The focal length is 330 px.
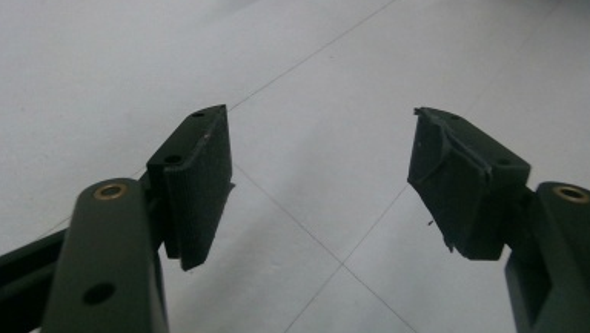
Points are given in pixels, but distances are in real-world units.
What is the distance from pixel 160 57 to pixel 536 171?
21.7cm

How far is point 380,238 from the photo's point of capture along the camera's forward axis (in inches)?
5.84

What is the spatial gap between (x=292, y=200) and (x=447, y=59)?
0.150 m

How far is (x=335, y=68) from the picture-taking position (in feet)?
0.656

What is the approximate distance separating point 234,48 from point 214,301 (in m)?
0.141

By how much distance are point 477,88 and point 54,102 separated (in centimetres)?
23.7

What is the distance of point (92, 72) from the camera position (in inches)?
6.88

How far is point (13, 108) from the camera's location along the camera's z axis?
6.23 inches

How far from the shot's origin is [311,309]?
13.0 cm

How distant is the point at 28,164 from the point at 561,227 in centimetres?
18.6

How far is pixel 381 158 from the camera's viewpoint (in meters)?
0.170

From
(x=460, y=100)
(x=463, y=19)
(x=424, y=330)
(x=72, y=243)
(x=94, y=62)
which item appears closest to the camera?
(x=72, y=243)

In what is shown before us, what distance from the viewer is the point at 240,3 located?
0.719 feet

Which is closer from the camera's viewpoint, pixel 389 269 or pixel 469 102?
pixel 389 269

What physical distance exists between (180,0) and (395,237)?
19.3 centimetres

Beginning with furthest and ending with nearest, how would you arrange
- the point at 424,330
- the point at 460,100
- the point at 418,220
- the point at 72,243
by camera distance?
1. the point at 460,100
2. the point at 418,220
3. the point at 424,330
4. the point at 72,243

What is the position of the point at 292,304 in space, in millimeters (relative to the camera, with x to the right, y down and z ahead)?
(-1, 54, 130)

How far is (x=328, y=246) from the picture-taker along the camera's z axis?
5.65 inches

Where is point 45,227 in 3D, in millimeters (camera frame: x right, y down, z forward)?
(-99, 24, 132)

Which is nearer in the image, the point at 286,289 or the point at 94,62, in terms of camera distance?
the point at 286,289

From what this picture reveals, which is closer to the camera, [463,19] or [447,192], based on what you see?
[447,192]

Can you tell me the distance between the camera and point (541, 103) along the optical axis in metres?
0.208

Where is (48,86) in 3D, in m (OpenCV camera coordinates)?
(-0.123, -0.040, 0.167)
